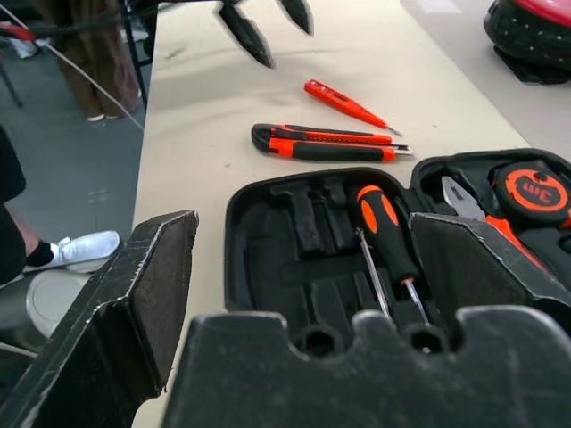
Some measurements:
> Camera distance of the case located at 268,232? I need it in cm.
The case located at 268,232 sits about 27.7 cm away.
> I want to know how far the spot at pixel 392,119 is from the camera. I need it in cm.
Maybe 37.8 cm.
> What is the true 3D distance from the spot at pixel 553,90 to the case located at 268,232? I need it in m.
Close to 0.397 m.
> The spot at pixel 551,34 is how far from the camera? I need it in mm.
It's about 394 mm away.
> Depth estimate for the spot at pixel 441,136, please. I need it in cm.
Its depth is about 36.0 cm.
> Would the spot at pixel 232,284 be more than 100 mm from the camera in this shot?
yes
